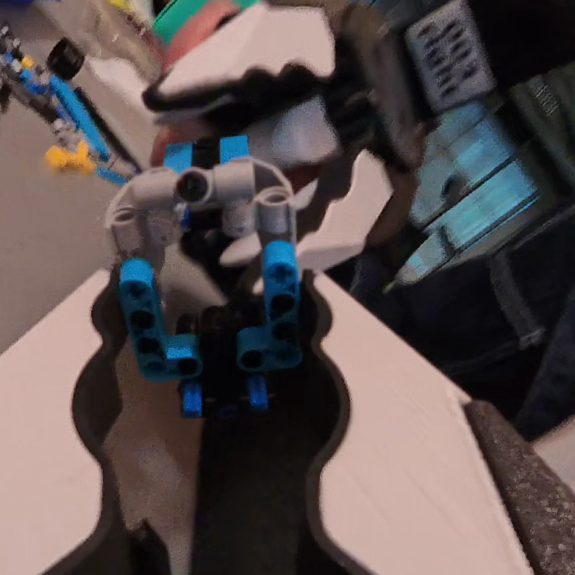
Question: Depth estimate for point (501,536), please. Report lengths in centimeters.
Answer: It's 7.3 centimeters away.

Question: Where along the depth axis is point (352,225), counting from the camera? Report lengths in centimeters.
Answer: Close to 21.5 centimeters.

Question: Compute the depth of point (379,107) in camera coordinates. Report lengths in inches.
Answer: Roughly 9.8 inches.

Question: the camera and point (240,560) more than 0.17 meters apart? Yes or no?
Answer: yes

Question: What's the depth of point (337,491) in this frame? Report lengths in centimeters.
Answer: 7.7 centimeters, roughly.

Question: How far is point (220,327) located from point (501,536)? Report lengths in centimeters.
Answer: They're about 8.1 centimeters apart.

